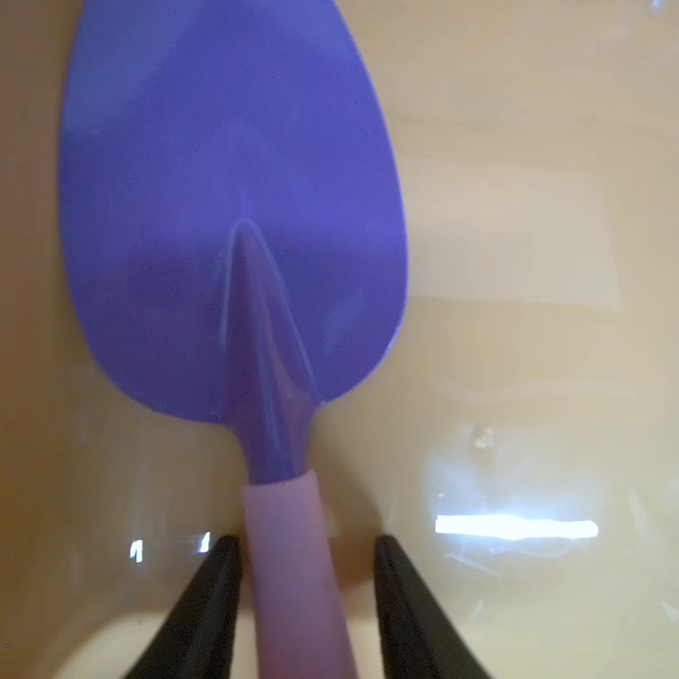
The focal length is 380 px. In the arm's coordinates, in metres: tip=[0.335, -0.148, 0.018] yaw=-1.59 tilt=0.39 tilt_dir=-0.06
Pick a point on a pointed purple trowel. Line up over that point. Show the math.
Pointed purple trowel: pixel (231, 206)
Spot straight below the gripper: (304, 553)
Gap right in the image ≈ -0.016 m
Gap up in the image ≈ 0.078 m
Image right, in the arm's axes = (cos(yaw), sin(yaw)) = (cos(-1.59), sin(-1.59)) = (-0.019, -1.000)
Image up, in the arm's axes = (-sin(yaw), cos(yaw)) = (1.000, -0.019)
Move = gap right × image right + gap up × image up = -0.016 × (-0.019, -1.000) + 0.078 × (1.000, -0.019) = (0.078, 0.015) m
Goal = tip + move = (0.335, -0.148) + (0.078, 0.015) = (0.413, -0.133) m
Length of the move = √(0.078² + 0.015²) = 0.079 m
Lined up already (within 0.02 m)? 0.079 ≥ 0.02, so no
